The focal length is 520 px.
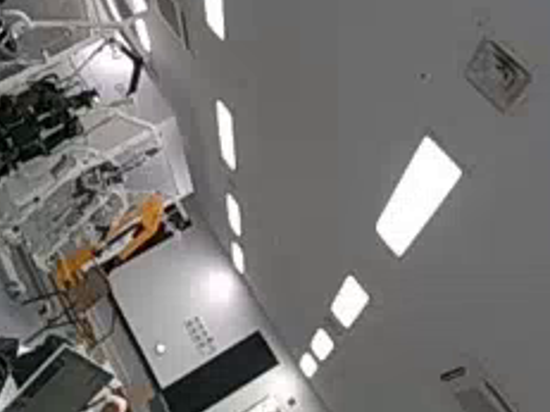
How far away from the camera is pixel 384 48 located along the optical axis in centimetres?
283.4

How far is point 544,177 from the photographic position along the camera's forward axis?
7.697 feet

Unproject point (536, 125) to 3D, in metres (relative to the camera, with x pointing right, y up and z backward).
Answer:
(1.036, 0.328, -2.224)

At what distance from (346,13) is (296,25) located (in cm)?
66.2

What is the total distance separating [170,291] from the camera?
9.494 m

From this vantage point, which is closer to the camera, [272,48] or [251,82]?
[272,48]

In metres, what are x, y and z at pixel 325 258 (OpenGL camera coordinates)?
(0.491, -0.541, -5.504)

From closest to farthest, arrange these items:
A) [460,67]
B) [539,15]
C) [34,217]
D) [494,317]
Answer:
[539,15] → [460,67] → [494,317] → [34,217]

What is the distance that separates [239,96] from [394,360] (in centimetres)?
303.3

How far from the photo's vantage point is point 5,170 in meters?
3.096

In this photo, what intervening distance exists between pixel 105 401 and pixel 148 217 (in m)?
4.656

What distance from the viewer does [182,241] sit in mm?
9656

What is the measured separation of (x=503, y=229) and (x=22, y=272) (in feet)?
12.827

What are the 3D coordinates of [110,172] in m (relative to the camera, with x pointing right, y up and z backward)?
(-1.339, 0.271, -4.061)

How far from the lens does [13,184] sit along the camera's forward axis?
4.918 m

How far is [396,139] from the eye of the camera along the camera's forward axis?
10.462 ft

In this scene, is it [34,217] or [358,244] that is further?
[34,217]

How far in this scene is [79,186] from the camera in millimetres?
4006

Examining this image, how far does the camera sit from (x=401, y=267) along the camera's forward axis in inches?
160.08

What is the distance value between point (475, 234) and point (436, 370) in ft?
6.178

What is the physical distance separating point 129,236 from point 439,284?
13.146 ft

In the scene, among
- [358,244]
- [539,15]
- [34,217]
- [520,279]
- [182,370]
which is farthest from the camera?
[182,370]

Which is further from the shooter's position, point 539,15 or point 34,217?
point 34,217
